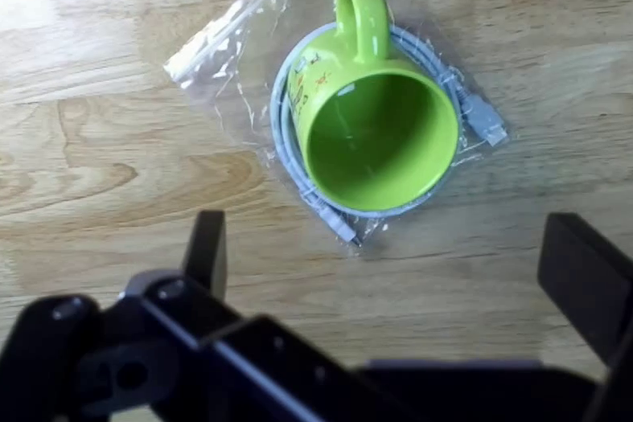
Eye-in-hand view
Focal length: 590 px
**Guess the length of the green cup at (375, 118).
(A) 0.061 m
(B) 0.117 m**
B

**how wide would u say the green cup at (375, 118) is
(A) 0.115 m
(B) 0.073 m**
B

**What is the distance between the camera and the green cup at (375, 118)?
(A) 0.410 m
(B) 0.196 m**
A

